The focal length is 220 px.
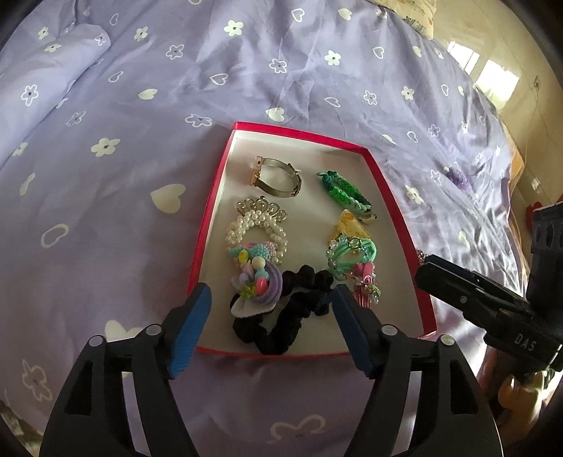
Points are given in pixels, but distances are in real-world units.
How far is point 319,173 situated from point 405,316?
0.197 meters

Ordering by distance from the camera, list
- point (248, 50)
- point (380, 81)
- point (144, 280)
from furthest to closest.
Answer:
point (380, 81) → point (248, 50) → point (144, 280)

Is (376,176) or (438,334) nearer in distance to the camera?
(438,334)

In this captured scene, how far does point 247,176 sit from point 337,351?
0.202m

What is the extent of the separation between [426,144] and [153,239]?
0.643m

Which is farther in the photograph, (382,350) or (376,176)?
(376,176)

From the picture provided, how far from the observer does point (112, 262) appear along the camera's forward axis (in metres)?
0.144

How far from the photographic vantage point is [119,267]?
0.470 feet

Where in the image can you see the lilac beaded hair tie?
(259, 294)

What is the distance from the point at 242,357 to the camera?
129 millimetres

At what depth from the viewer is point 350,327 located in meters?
0.079

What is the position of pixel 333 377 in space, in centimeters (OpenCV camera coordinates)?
(4.4, 10.4, 12.5)

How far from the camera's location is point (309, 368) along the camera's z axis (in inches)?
5.11

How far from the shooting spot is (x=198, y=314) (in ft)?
0.303

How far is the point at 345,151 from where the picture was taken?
31.3 centimetres

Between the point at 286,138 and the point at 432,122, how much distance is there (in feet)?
1.680

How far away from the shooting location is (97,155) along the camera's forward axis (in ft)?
0.662

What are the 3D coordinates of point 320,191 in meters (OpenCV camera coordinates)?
(0.060, -0.050, 0.258)
